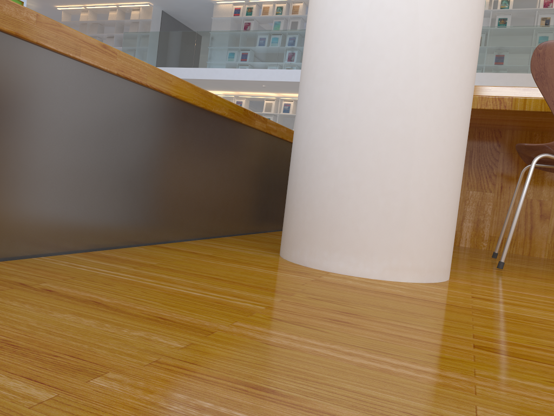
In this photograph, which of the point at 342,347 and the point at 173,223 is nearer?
the point at 342,347

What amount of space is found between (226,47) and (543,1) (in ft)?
18.9

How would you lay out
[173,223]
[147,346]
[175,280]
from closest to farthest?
[147,346] < [175,280] < [173,223]

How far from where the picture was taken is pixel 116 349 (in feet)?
1.49

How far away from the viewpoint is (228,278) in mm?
852

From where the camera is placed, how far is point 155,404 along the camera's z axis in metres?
0.35

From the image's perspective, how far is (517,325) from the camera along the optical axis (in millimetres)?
746

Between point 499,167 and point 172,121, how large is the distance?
1.61 m

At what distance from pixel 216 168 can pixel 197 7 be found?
10.9 meters

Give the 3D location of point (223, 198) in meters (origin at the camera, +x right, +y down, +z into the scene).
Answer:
(-0.16, -0.03, 1.48)

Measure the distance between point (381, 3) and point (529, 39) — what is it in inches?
304

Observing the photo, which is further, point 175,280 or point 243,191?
point 243,191

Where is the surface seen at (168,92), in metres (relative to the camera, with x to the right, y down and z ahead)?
(-0.26, -0.27, 1.14)

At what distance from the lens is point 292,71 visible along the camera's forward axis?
8752 millimetres

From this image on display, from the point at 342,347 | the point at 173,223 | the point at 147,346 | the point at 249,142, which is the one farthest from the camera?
the point at 249,142

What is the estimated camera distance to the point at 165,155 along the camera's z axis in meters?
1.17

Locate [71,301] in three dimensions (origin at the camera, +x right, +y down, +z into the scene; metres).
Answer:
(-0.26, 0.12, 0.60)

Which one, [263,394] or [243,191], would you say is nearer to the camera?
[263,394]

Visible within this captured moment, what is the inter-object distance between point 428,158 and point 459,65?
0.22 meters

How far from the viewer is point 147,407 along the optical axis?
1.14 ft

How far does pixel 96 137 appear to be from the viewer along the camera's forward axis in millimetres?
953

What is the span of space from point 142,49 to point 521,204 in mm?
9961

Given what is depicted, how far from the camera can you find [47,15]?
1318 cm
